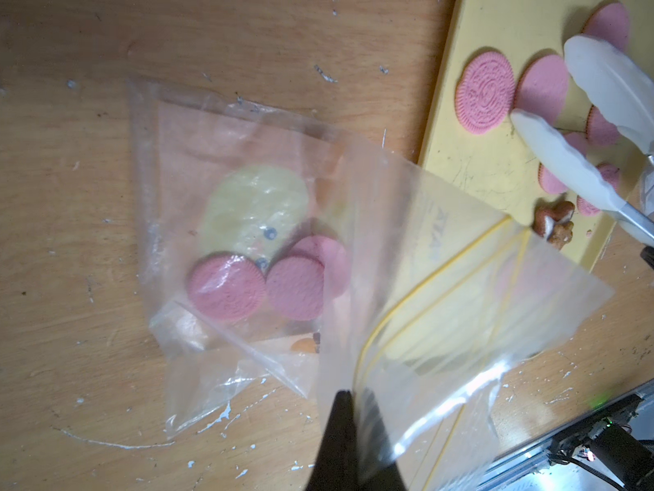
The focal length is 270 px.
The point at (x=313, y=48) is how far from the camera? 5.5 inches.
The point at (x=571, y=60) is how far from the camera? 6.6 inches.
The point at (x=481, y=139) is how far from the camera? 7.2 inches.
